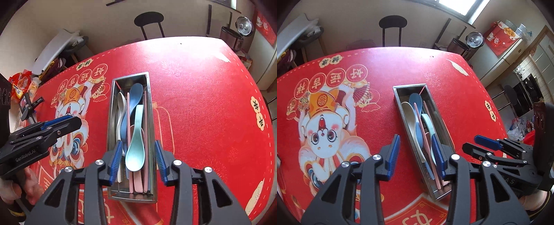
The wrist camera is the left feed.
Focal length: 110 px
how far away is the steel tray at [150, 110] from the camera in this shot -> Approximately 21.2 centimetres
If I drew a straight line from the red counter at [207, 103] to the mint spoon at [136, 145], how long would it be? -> Approximately 20.2 centimetres
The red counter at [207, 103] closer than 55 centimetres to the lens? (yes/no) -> Yes
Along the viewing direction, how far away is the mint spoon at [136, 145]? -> Approximately 20.8 centimetres
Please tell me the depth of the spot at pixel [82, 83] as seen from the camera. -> Approximately 36.8 centimetres
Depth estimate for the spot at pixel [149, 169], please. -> Approximately 19.3 centimetres
